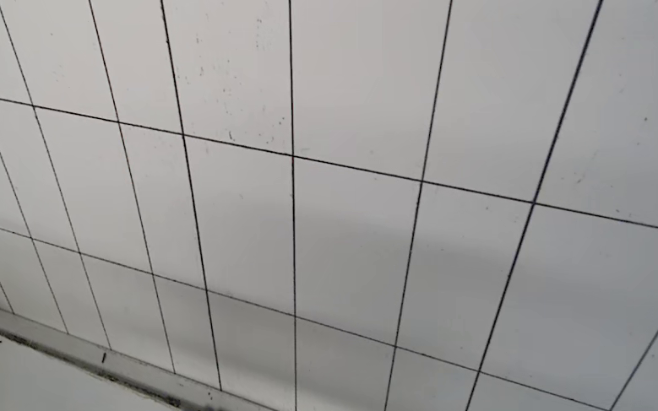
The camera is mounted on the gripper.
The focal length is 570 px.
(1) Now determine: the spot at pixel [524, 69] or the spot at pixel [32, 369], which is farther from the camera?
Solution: spot at pixel [32, 369]
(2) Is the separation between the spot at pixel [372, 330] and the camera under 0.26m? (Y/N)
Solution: N
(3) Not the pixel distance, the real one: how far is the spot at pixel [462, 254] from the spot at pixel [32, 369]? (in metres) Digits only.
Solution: 0.46
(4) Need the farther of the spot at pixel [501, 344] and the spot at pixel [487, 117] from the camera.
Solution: spot at pixel [501, 344]
